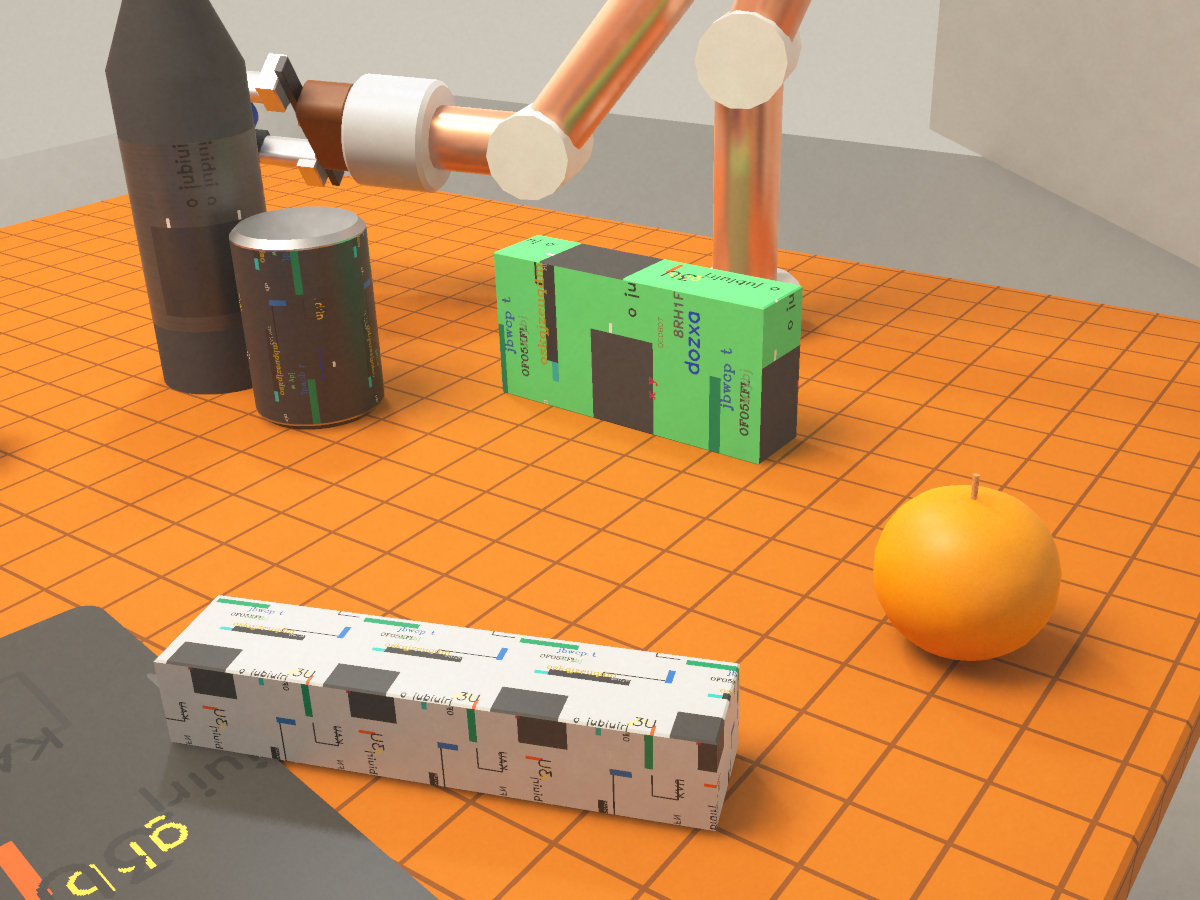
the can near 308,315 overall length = 0.125m
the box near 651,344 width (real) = 0.093m
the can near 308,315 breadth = 0.071m
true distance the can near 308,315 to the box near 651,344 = 0.185m
